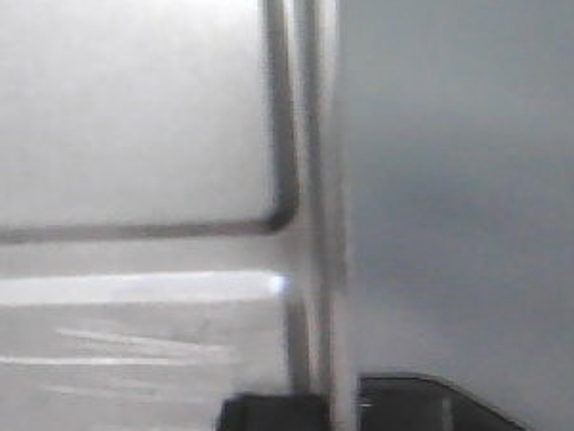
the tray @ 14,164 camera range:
14.1 centimeters
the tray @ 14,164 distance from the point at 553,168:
84.9 centimeters
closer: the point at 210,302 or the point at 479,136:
the point at 210,302
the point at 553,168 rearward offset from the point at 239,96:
81.0 centimeters
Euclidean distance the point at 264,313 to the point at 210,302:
1.0 centimeters
